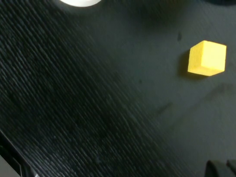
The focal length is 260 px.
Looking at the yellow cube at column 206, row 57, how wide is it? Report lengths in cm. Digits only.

4.8

